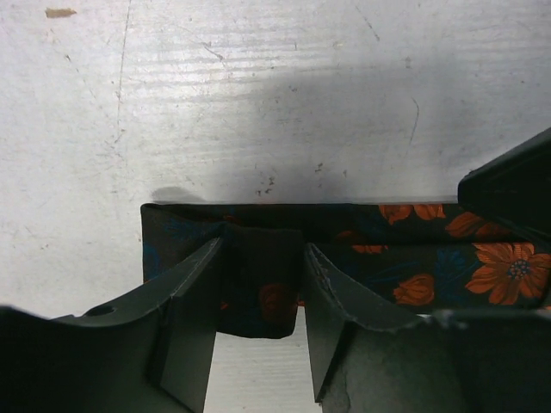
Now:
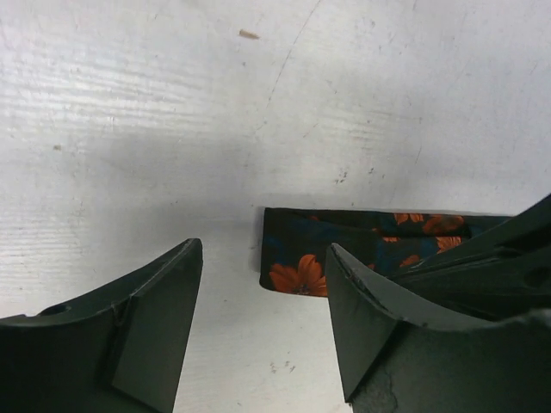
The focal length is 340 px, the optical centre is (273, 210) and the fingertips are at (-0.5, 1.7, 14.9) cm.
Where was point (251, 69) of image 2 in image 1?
[80, 60]
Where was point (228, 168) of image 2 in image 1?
[94, 200]
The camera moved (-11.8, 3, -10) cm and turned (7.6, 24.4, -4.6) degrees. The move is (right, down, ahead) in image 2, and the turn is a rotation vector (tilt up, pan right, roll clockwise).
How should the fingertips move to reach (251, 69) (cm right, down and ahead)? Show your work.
In image 1: (80, 60)
Lens distortion: small
Corrected for the turn = (80, 60) rotated by (-7.6, -24.4, 4.6) degrees = (-148, 32)
Shift in x = -148 - 251 = -399 px
Pixels from centre = -148 - 273 = -421 px
Depth = (focal length × move right - pixels from centre × move ahead) / shift = (340 × (-11.8) - (-421) × (-10)) / (-399) = (-4012 - 4210) / (-399) = -8222 / (-399) = 20.6 cm
Right of the camera = (x - centre x) × depth / focal length = (251 - 273) × 20.6 / 340 = -1.3 cm
Down from the camera = (y - centre y) × depth / focal length = (69 - 210) × 20.6 / 340 = -8.5 cm
From the fingertips = (right, down, depth) - fingertips = (-1.3, -8.5, 20.6) - (-0.5, 1.7, 14.9) = (-0.8, -10.2, 5.7) cm
Would closing now pinch that exact spot? no
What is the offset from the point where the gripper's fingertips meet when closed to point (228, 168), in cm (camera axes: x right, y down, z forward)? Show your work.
In image 1: (94, 200)
Lens distortion: small
Corrected for the turn = (94, 200) rotated by (-7.6, -24.4, 4.6) degrees = (-165, 223)
Shift in x = -165 - 228 = -393 px
Pixels from centre = -165 - 273 = -438 px
Depth = (focal length × move right - pixels from centre × move ahead) / shift = (340 × (-11.8) - (-438) × (-10)) / (-393) = (-4012 - 4380) / (-393) = -8392 / (-393) = 21.4 cm
Right of the camera = (x - centre x) × depth / focal length = (228 - 273) × 21.4 / 340 = -2.8 cm
Down from the camera = (y - centre y) × depth / focal length = (168 - 210) × 21.4 / 340 = -2.6 cm
From the fingertips = (right, down, depth) - fingertips = (-2.8, -2.6, 21.4) - (-0.5, 1.7, 14.9) = (-2.3, -4.3, 6.5) cm
Would closing now pinch that exact spot? no
